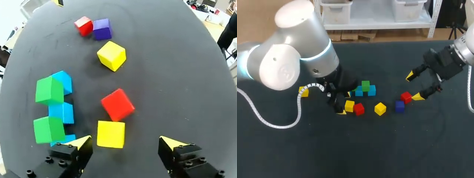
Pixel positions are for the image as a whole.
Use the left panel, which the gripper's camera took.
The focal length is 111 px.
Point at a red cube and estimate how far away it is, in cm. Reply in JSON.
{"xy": [118, 104], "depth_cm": 13.2}
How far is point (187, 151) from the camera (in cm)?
6.4
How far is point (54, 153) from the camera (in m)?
0.062
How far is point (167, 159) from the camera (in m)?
0.080
